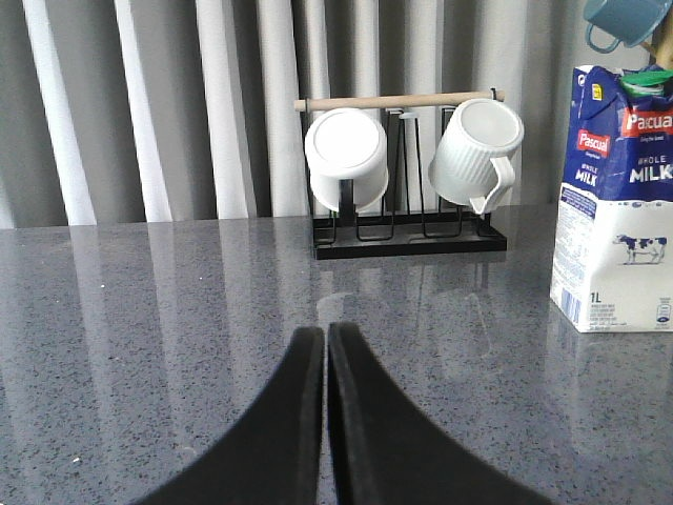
> Need the closer of point (62,177) and point (476,416) to the camera.
point (476,416)
> Identify the one closer to the camera: point (6,458) or the milk at pixel (620,201).
point (6,458)
> Distance between point (293,326) and the milk at pixel (620,201) please
[cm] Round it. Digits only.
27
> is point (466,275) behind point (402,453) depth-wise
Answer yes or no.
yes
> Find the distance between point (293,326) and the camera. [cm] Round it. Digits only.
44
> what's the real distance point (402,453) to point (466,275)
[cm] Round it. Digits only.
48
> What's the camera depth reading for point (640,321)? [cm] Round it. Digits only.
41
> Can you measure point (6,458) to point (62,177)? [cm] Round it. Digits only.
54
